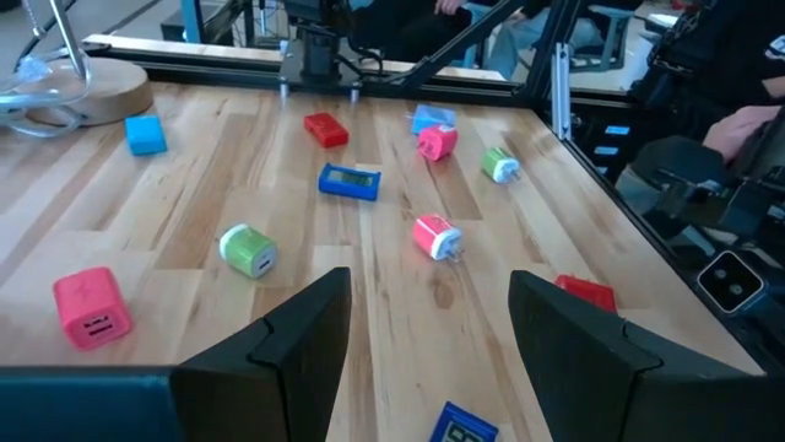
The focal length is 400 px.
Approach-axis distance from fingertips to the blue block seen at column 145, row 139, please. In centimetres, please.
34.1 centimetres
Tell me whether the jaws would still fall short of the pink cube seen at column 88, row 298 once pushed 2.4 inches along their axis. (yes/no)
yes
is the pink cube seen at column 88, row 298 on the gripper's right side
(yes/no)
no
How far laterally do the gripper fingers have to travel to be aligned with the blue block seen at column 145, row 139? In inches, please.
left by 11.2 inches
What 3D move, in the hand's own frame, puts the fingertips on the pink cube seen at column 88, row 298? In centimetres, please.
left by 20.6 centimetres, down by 7.5 centimetres and forward by 12.3 centimetres
